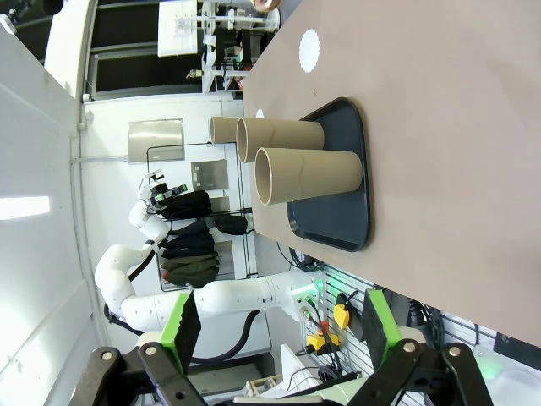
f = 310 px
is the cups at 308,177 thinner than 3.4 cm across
no
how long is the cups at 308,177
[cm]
It comes to about 17.4 cm.
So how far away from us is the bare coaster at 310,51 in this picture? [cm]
58.8 cm.
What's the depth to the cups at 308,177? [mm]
The cups at 308,177 sits about 441 mm away.
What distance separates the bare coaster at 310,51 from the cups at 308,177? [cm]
It comes to 32.7 cm.
